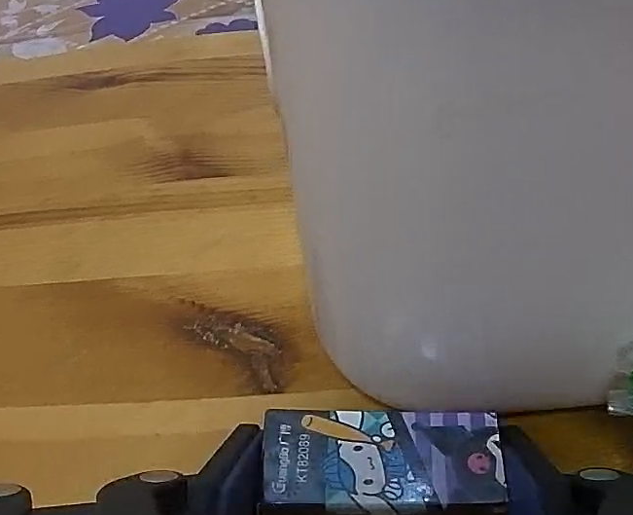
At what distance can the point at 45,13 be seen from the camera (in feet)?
1.30

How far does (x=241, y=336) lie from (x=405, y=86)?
0.12 meters

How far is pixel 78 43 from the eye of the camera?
359mm

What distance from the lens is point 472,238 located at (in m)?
0.12

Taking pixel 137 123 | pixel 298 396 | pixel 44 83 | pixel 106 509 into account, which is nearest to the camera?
pixel 106 509

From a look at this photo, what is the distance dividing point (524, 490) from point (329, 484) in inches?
1.43

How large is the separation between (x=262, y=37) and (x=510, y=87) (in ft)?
0.87

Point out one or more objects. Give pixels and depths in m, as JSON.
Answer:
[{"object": "table", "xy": [15, 255], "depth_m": 0.236}, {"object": "bin", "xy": [627, 177], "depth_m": 0.112}, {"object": "box", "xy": [384, 476], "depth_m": 0.131}]

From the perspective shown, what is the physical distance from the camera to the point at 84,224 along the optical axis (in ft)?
0.81

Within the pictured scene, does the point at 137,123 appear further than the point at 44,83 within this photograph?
No

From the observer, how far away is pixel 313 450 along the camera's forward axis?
0.450 ft

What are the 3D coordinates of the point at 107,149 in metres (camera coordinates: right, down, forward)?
(-0.084, -0.043, 0.279)

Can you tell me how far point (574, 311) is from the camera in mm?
138

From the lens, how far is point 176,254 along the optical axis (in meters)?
0.23

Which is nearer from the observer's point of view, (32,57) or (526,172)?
(526,172)

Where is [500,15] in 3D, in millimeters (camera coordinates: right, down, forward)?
(24, -33, 92)

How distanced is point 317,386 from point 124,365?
0.181ft

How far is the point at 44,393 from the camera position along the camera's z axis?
0.19 m
